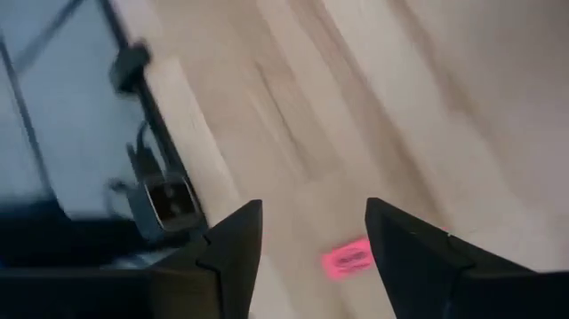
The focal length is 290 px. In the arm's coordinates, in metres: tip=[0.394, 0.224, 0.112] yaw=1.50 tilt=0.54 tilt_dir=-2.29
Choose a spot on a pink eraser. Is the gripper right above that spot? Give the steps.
Pink eraser: at (347, 260)
Going straight down, the gripper lands at: (366, 180)
Offset right in the image ≈ -0.012 m
Offset up in the image ≈ -0.060 m
Image right, in the arm's axes = (cos(yaw), sin(yaw)) = (cos(1.50), sin(1.50)) = (0.071, 0.997)
Image up, in the arm's axes = (-sin(yaw), cos(yaw)) = (-0.997, 0.071)
Move = offset right × image right + offset up × image up = -0.012 × (0.071, 0.997) + (-0.060) × (-0.997, 0.071) = (0.059, -0.016) m
New position = tip + move = (0.394, 0.224) + (0.059, -0.016) = (0.453, 0.208) m
Distance to move = √(0.059² + (-0.016)²) = 0.061 m
Lined up (within 0.02 m)? 0.061 ≥ 0.02, so no
